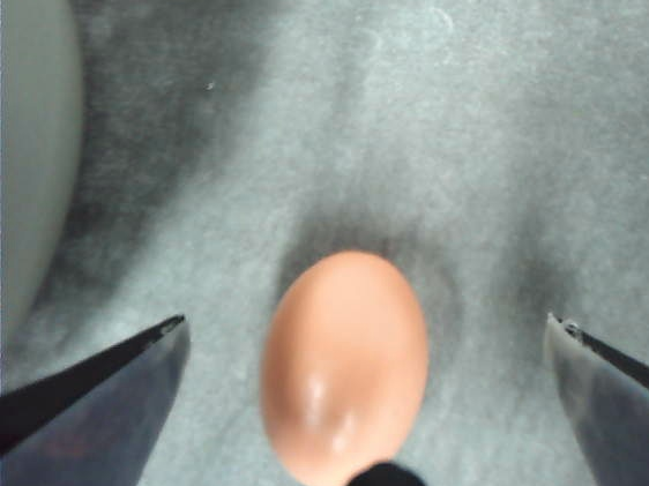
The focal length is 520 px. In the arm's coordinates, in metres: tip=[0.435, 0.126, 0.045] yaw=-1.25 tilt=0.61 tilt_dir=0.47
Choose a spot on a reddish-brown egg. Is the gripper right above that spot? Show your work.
Reddish-brown egg: at (345, 369)
Going straight down, the gripper lands at: (378, 329)
Gap right in the image ≈ -0.007 m
Gap up in the image ≈ -0.010 m
Image right, in the arm's axes = (cos(yaw), sin(yaw)) = (cos(-1.25), sin(-1.25)) = (0.315, -0.949)
Image up, in the arm's axes = (-sin(yaw), cos(yaw)) = (0.949, 0.315)
Move = gap right * image right + gap up * image up = -0.007 * (0.315, -0.949) + (-0.010) * (0.949, 0.315) = (-0.012, 0.003) m
Goal = tip + move = (0.435, 0.126) + (-0.012, 0.003) = (0.423, 0.129) m
Distance to move = sqrt((-0.012)^2 + 0.003^2) = 0.012 m
Lined up (within 0.02 m)? 0.012 < 0.02, so yes
